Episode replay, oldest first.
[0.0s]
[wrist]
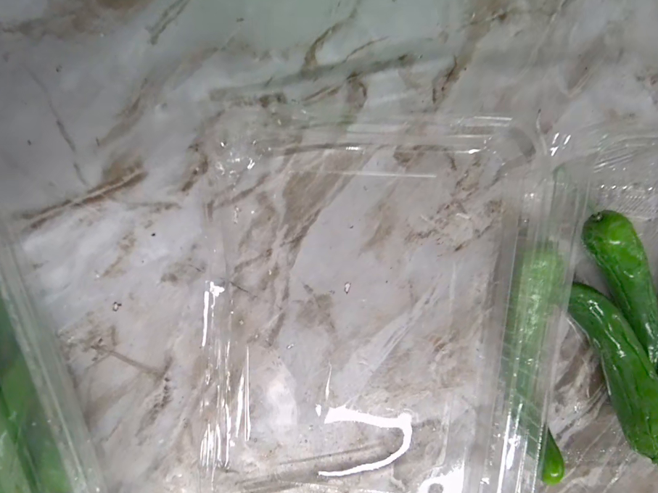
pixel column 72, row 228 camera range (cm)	20
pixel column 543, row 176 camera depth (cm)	25
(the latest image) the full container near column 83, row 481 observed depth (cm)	20
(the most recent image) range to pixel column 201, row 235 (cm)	21
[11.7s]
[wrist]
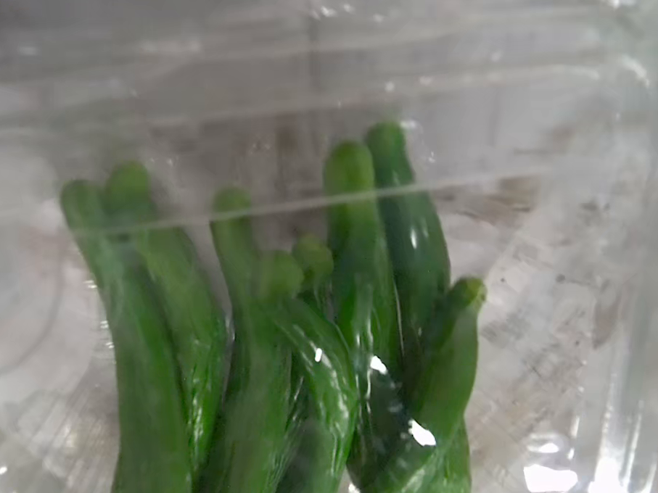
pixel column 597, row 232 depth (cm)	19
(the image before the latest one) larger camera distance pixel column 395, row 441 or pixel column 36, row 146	pixel column 395, row 441
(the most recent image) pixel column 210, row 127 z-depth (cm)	13
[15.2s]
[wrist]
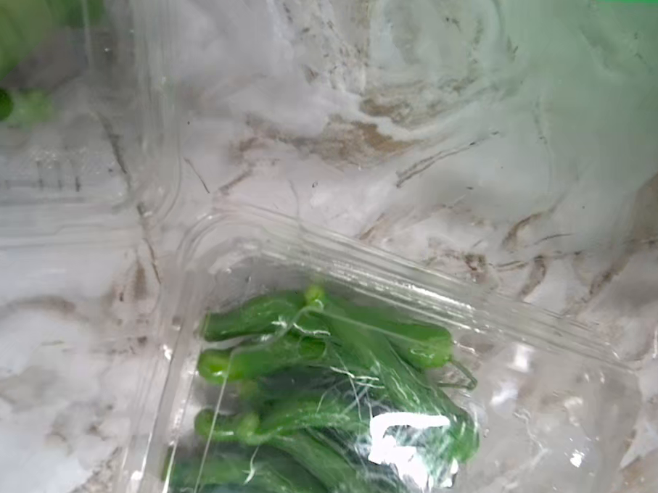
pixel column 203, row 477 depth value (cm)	19
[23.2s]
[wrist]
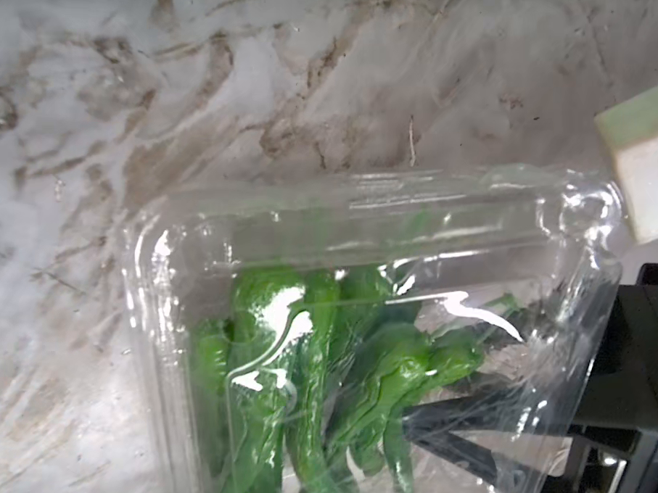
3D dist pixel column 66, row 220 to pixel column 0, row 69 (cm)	5
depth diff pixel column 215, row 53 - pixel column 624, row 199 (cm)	5
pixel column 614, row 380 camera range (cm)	15
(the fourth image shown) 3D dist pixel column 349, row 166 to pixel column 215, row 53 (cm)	7
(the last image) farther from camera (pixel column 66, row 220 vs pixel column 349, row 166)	pixel column 349, row 166
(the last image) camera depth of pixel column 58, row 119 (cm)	16
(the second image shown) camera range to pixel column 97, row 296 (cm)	13
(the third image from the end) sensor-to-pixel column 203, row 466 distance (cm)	11
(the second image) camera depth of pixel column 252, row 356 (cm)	11
